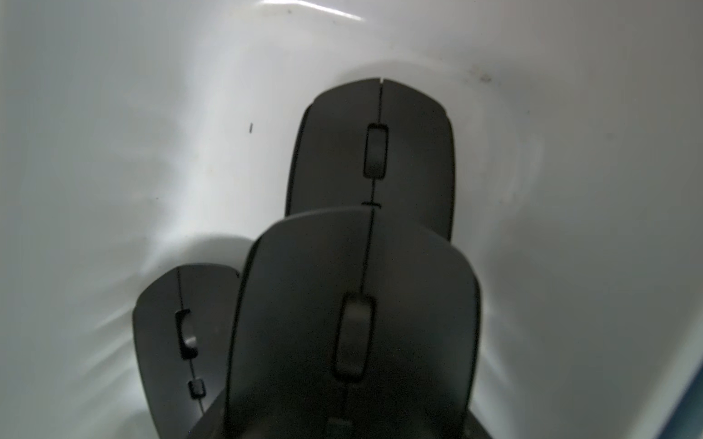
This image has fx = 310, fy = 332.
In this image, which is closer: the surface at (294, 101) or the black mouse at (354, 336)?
black mouse at (354, 336)
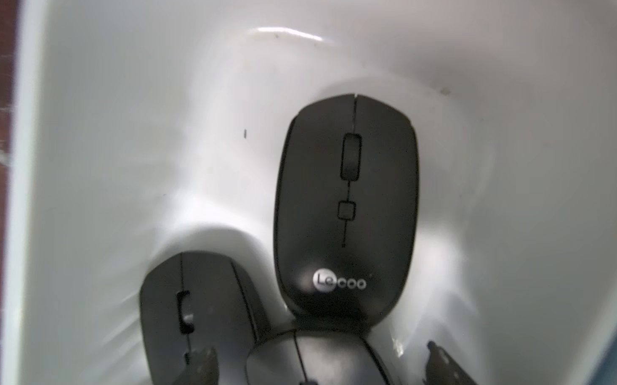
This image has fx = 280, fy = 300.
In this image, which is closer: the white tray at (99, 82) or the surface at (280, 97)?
white tray at (99, 82)
